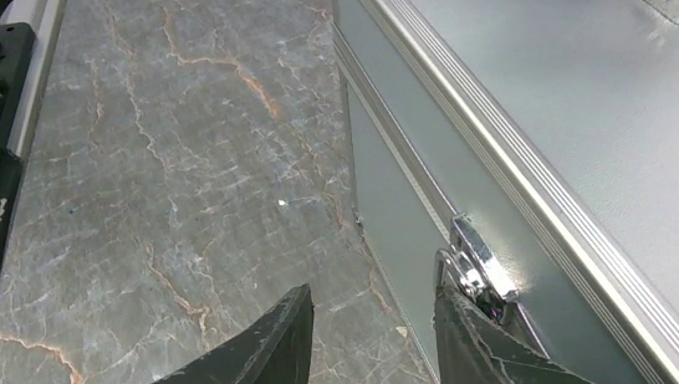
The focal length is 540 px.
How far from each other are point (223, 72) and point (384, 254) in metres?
0.226

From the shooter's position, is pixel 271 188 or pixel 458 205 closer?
pixel 458 205

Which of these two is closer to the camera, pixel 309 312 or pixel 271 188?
pixel 309 312

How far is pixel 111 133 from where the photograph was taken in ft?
1.255

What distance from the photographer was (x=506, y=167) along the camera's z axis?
0.394 ft

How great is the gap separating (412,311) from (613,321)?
0.156 metres

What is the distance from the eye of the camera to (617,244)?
0.100m

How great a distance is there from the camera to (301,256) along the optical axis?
298mm

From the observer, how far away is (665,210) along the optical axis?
0.104 meters

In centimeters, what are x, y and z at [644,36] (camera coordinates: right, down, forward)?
(8.3, -4.2, 14.3)

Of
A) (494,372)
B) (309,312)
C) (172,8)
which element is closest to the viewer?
(494,372)

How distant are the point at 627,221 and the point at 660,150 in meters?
0.024

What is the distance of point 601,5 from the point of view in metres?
0.154

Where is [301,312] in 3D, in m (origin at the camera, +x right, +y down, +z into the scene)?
(-0.009, 0.028, 0.122)

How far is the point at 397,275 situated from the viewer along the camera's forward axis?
0.253 meters

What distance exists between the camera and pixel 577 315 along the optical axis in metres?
0.109

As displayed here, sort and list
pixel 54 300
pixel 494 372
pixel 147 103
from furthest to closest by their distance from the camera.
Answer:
pixel 147 103, pixel 54 300, pixel 494 372

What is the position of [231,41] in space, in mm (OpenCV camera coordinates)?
(-85, -119, 447)

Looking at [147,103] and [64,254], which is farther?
[147,103]

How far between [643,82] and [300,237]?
209 millimetres

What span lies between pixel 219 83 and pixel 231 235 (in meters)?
0.145

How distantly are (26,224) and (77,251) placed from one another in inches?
1.71

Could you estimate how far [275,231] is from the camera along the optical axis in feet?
1.023
